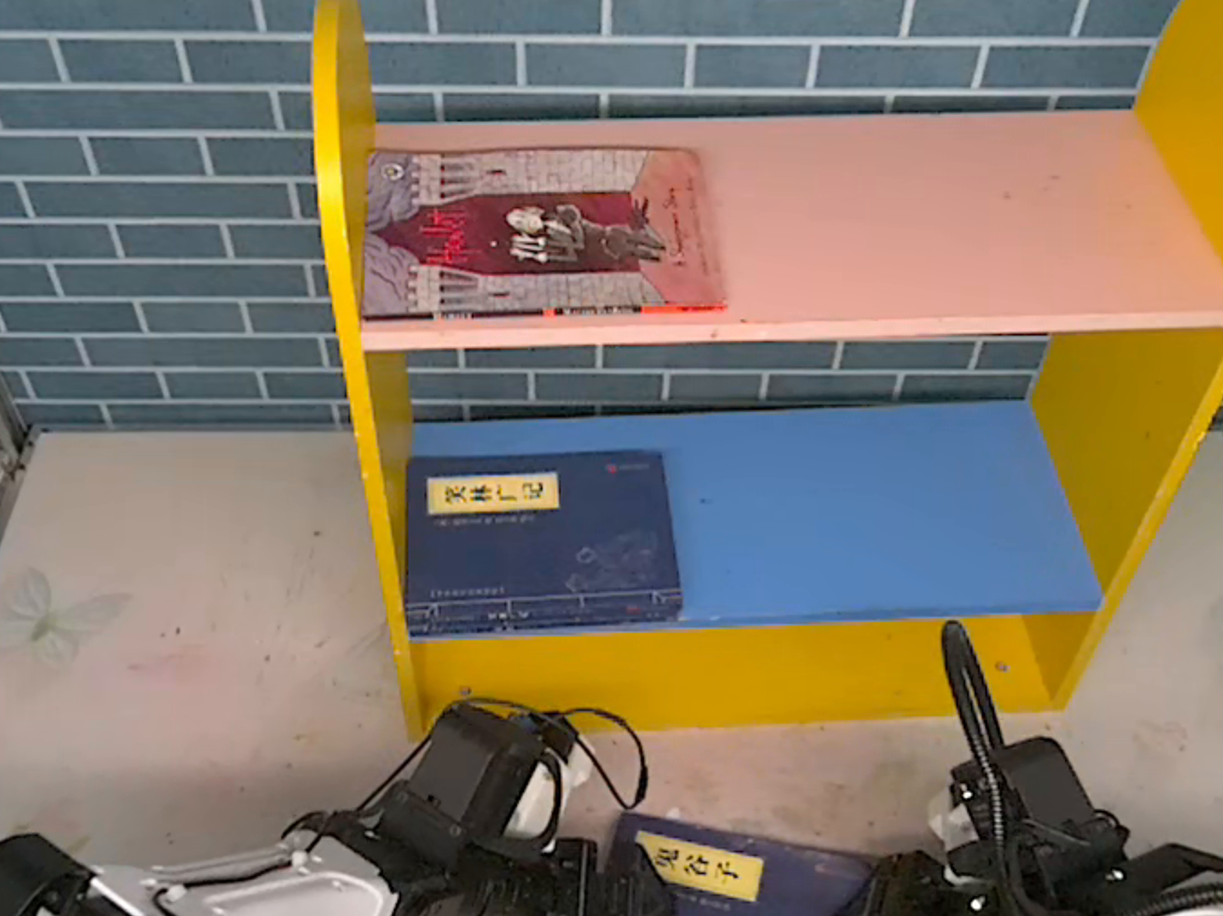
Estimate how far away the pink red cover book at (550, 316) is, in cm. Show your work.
Opposite edges: (371, 320), (728, 311)
Physical size ≈ 19.5 cm
Size in pixels = √((728 - 371)² + (320 - 311)²) = 357 px
Focal length ≈ 1340 px
Distance from the camera = focal length × physical size / size in pixels = 1340 × 19.5 / 357 = 73.2 cm
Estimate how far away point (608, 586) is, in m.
0.917
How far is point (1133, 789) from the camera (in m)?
1.007
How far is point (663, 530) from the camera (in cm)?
94.7
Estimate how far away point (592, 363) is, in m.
1.233
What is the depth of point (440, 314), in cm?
72.0
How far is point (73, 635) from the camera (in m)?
1.104
